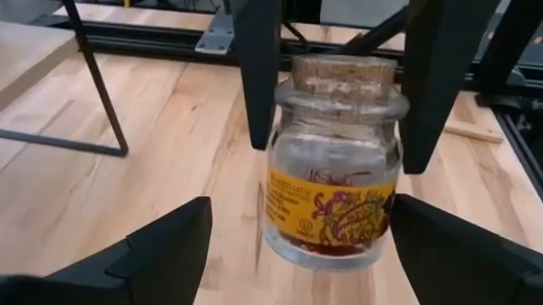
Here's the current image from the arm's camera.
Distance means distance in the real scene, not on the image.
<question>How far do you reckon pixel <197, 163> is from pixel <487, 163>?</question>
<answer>34.7 centimetres</answer>
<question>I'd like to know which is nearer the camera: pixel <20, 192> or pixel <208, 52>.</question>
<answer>pixel <20, 192></answer>
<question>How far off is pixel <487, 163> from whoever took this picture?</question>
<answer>40.7 centimetres</answer>
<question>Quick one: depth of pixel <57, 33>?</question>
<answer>28.3 centimetres</answer>
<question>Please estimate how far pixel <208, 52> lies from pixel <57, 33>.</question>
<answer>26.1 centimetres</answer>
